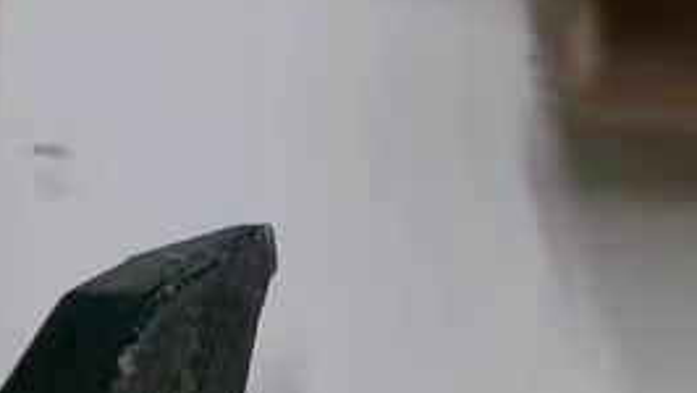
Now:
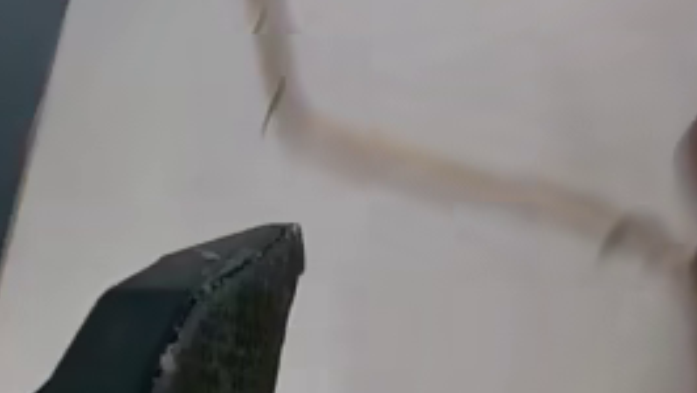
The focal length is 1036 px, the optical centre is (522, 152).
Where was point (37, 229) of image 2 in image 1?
out of view
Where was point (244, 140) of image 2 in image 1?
out of view
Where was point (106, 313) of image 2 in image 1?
on the gripper
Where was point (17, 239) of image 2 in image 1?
out of view
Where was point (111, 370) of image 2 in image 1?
on the gripper
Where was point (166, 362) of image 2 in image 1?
on the gripper
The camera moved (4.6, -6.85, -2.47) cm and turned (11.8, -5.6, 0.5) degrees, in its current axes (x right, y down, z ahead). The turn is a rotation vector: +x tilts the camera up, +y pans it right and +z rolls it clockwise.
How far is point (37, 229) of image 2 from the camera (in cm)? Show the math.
In image 1: out of view, so can't triangulate
Estimated depth ≈ 25.9 cm
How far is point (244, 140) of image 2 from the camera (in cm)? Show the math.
In image 1: out of view, so can't triangulate
Estimated depth ≈ 28.5 cm
